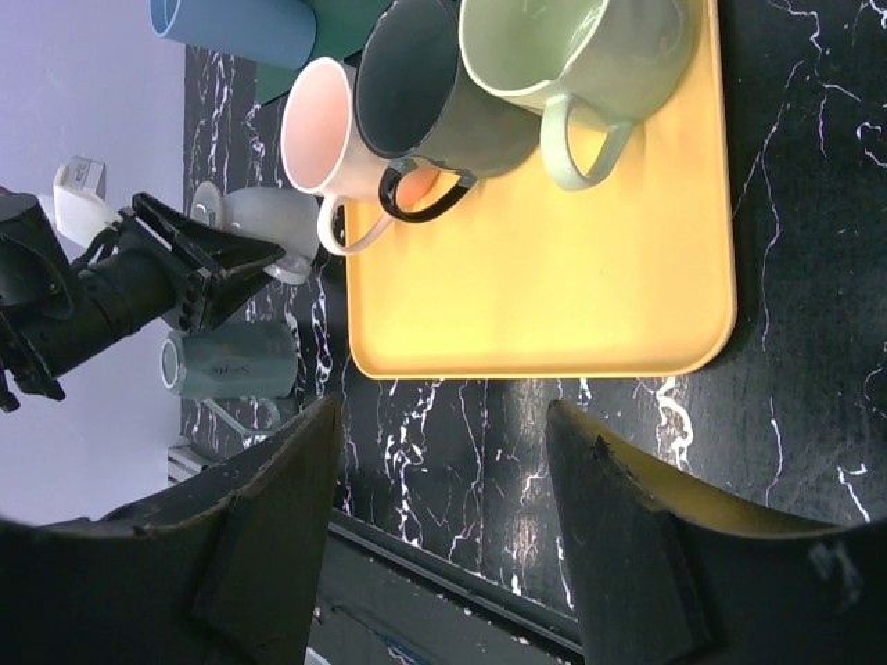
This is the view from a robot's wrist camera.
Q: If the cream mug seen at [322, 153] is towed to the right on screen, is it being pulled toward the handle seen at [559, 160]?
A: yes
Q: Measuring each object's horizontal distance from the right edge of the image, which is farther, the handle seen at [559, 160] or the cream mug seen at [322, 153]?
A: the cream mug
